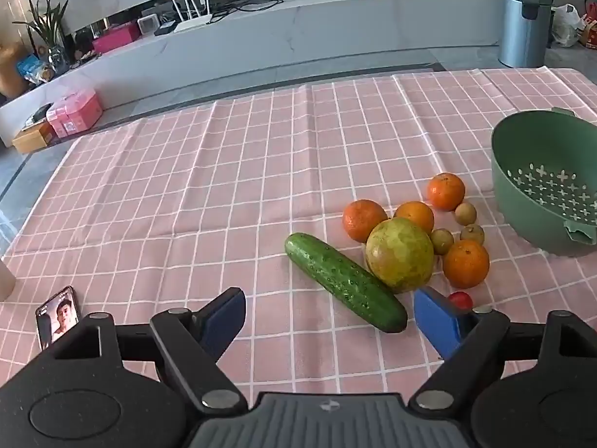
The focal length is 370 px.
From the cucumber, which vertical direction in the image leads to the pink checked cloth near (230, 174)? Say up or down.
up

The pink checked cloth near (230, 174): which way does the phone have to move to get there, right or left?
right

Suppose the pink checked cloth near (230, 174) doesn't move. Would the phone have to travel farther from the camera or closer to the camera to reach it?
farther

For horizontal centring in the photo, must the empty green colander travel left or right?
left

So the gripper opens to 2 cm. Is the cucumber narrow enough for it? Answer yes or no.
no

camera-relative depth of the bin near (525, 25) versus the large yellow-green fruit near (399, 254): closer or farther?
farther

Which way, up or down in the image, would the empty green colander have to slide to end up at the large yellow-green fruit near (399, 254)?
down

